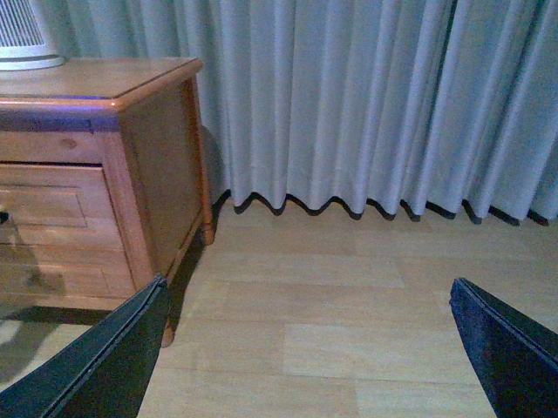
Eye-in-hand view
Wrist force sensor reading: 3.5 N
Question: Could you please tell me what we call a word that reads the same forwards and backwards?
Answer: A palindrome

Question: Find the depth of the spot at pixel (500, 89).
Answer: 92.4 cm

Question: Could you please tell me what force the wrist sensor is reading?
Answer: The wrist sensor is reading 3.5 N.

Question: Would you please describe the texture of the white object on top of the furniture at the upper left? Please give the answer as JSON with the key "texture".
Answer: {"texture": "ribbed"}

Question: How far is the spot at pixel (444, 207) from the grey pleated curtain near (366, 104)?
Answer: 44.2 cm

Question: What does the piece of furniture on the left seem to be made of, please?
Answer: Wood

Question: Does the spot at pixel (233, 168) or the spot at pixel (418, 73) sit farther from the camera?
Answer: the spot at pixel (233, 168)

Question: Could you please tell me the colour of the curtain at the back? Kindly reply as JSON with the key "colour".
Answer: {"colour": "grey"}

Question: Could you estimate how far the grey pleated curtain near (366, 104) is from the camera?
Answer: 94.7 cm

